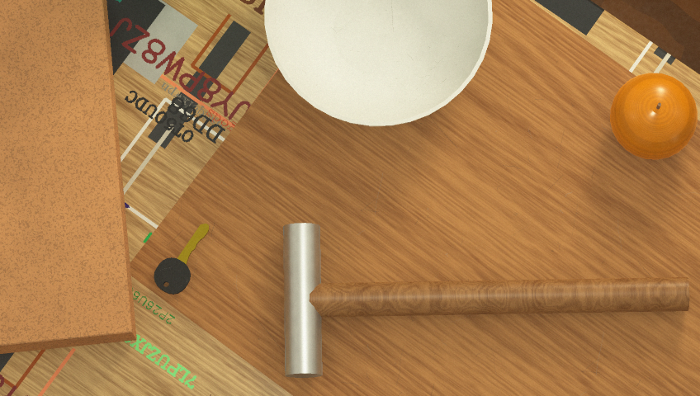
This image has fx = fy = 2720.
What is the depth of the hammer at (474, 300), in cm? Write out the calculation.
Physical size ~ 29.3 cm
Opposite edges: (284, 300), (688, 300)
Apparent size = 688 - 284 = 404 px
Distance = focal length * physical size / apparent size = 2720 * 29.3 / 404 = 197.3 cm
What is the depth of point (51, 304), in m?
1.953
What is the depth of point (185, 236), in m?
2.005
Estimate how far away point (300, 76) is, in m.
1.999
